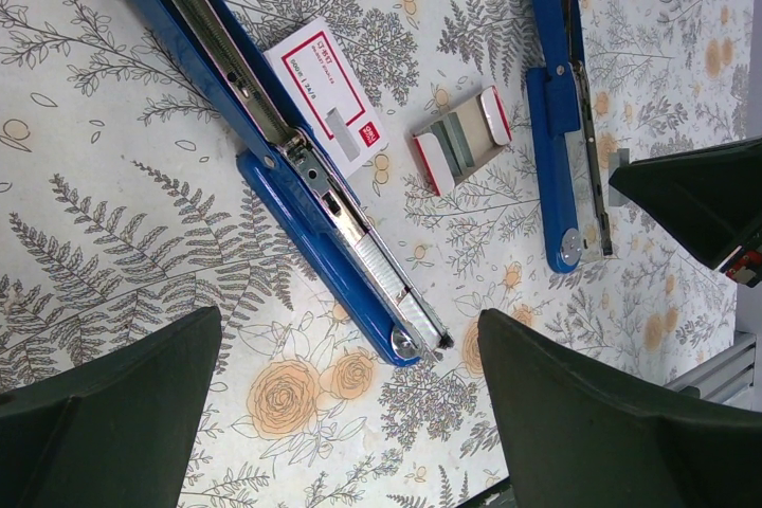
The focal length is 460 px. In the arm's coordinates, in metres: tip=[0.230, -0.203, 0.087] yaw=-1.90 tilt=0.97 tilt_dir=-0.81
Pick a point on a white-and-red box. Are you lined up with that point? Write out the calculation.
White-and-red box: pixel (309, 62)
Going straight down, the gripper lands at: (256, 290)
Gap right in the image ≈ 0.020 m
Gap up in the image ≈ 0.105 m
Image right, in the arm's axes = (cos(yaw), sin(yaw)) = (cos(-1.90), sin(-1.90)) = (-0.323, -0.946)
Image up, in the arm's axes = (-sin(yaw), cos(yaw)) = (0.946, -0.323)
Move = gap right · image right + gap up · image up = 0.020 · (-0.323, -0.946) + 0.105 · (0.946, -0.323) = (0.093, -0.053) m
New position = tip + move = (0.230, -0.203) + (0.093, -0.053) = (0.323, -0.256) m
Length of the move = √(0.093² + (-0.053)²) = 0.107 m
Lined up (within 0.02 m)? 0.107 ≥ 0.02, so no
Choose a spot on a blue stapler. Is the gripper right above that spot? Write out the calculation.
Blue stapler: pixel (290, 174)
Going straight down, the gripper lands at: (256, 290)
Gap right in the image ≈ 0.004 m
Gap up in the image ≈ 0.052 m
Image right, in the arm's axes = (cos(yaw), sin(yaw)) = (cos(-1.90), sin(-1.90)) = (-0.323, -0.946)
Image up, in the arm's axes = (-sin(yaw), cos(yaw)) = (0.946, -0.323)
Move = gap right · image right + gap up · image up = 0.004 · (-0.323, -0.946) + 0.052 · (0.946, -0.323) = (0.048, -0.021) m
New position = tip + move = (0.230, -0.203) + (0.048, -0.021) = (0.278, -0.224) m
Length of the move = √(0.048² + (-0.021)²) = 0.052 m
Lined up (within 0.02 m)? 0.052 ≥ 0.02, so no
